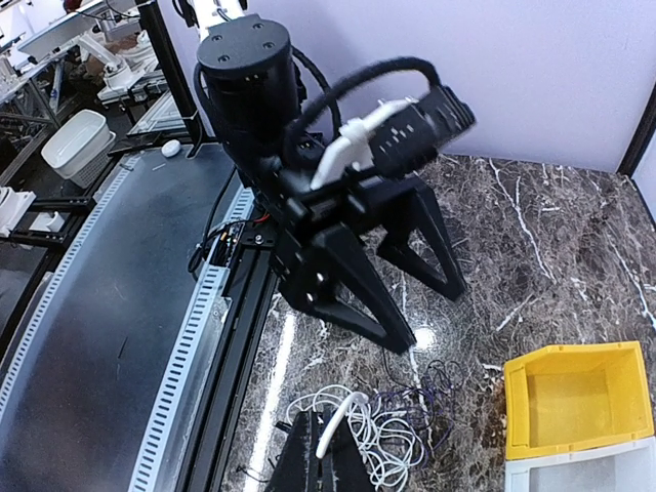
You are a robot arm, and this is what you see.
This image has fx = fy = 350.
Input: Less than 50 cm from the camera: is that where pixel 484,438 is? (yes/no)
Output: yes
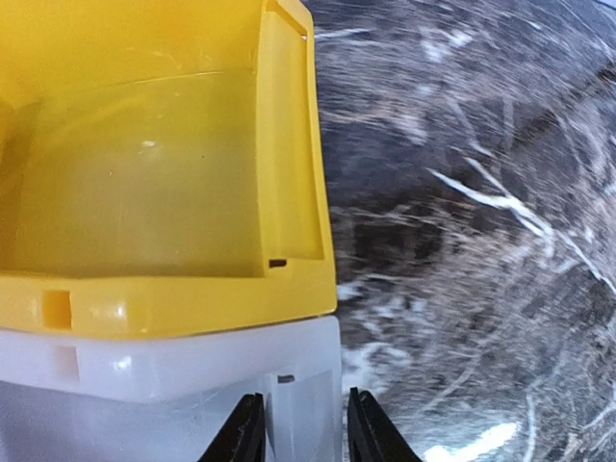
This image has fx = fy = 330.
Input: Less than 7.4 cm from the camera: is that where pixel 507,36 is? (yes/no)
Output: no
